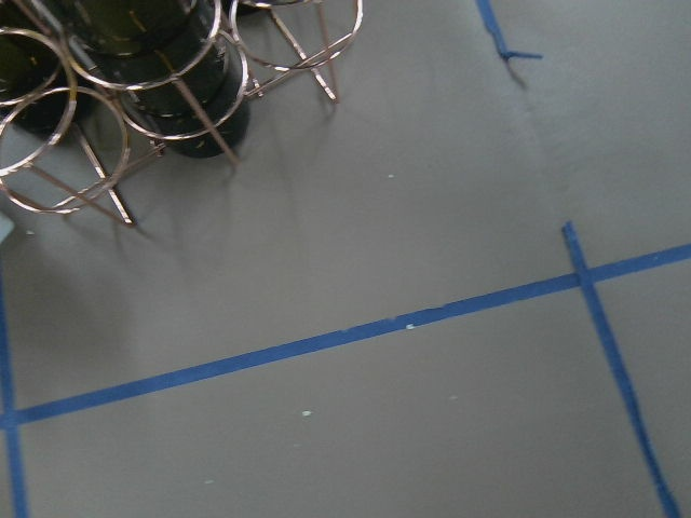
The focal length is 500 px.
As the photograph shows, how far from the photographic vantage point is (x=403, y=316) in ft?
1.123

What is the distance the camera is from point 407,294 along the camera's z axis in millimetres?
345

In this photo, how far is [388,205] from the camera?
0.360 metres

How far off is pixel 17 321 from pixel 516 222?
35.9 cm

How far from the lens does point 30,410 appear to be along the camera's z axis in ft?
1.114

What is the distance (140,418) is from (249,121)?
225mm

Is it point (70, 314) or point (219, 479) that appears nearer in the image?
point (219, 479)

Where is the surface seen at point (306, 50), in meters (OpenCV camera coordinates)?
(-0.031, -0.164, 0.389)

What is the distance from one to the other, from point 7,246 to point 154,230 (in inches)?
4.33

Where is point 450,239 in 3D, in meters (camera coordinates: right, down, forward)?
(0.074, -0.016, 0.352)

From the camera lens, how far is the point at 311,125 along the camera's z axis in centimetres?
37.5

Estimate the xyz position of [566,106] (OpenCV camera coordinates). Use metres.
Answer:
(0.163, -0.115, 0.370)

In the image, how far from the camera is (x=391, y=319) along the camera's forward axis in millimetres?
342

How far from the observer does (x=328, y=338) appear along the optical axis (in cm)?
34.1

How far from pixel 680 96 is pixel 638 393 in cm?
22.0

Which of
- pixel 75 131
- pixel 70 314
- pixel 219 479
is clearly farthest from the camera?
pixel 75 131

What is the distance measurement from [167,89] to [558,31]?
0.293 m

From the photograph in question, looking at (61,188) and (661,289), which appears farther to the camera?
(61,188)

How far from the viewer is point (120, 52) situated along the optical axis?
0.256 m

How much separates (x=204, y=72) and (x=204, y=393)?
0.205 meters

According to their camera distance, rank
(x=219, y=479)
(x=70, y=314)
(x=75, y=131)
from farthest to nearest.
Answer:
(x=75, y=131), (x=70, y=314), (x=219, y=479)

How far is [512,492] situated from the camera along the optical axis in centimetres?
31.5
